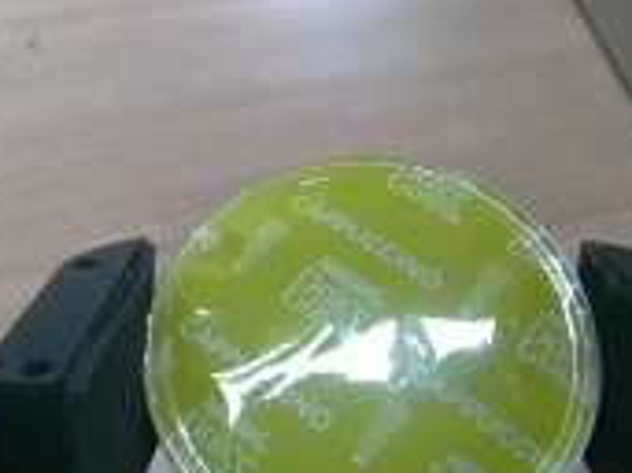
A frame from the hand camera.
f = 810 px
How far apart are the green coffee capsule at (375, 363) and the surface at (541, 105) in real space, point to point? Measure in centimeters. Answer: ~12.3 cm
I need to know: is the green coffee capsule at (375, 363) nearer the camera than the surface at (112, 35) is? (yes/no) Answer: Yes.
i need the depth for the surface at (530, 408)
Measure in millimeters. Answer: About 84 mm.
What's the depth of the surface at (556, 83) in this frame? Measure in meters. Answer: 0.195 m from the camera.
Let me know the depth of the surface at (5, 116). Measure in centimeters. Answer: The surface at (5, 116) sits about 18.5 cm away.
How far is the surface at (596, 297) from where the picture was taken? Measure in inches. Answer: Roughly 3.7 in.
